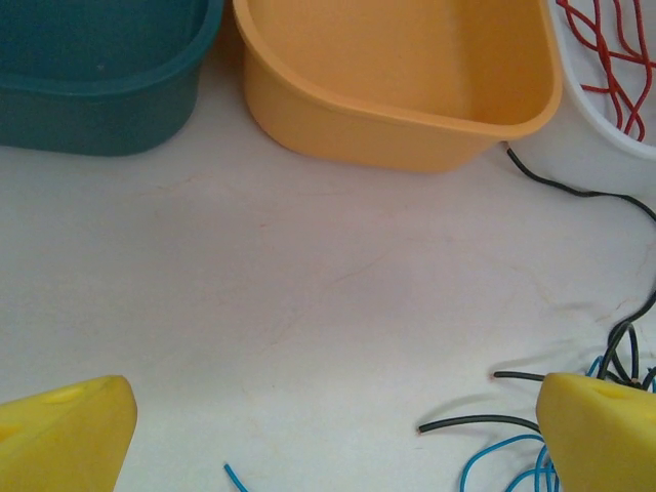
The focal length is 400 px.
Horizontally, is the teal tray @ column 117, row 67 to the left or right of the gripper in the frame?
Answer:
left
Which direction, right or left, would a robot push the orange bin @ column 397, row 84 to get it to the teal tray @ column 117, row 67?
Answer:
left
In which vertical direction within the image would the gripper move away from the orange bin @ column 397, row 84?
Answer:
down
